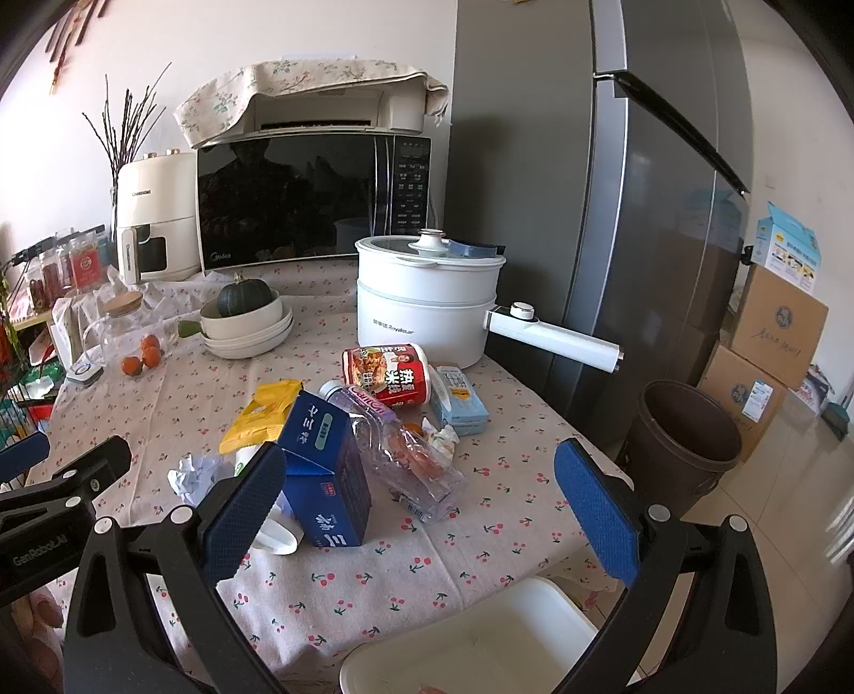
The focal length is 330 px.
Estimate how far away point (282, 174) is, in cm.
48.8
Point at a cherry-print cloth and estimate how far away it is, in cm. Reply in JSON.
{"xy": [303, 608], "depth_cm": 17.5}
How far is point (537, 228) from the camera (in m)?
0.561
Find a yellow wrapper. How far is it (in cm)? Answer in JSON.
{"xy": [259, 423], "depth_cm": 26.1}
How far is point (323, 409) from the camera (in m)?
0.215
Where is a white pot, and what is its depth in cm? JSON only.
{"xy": [449, 333], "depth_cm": 45.8}
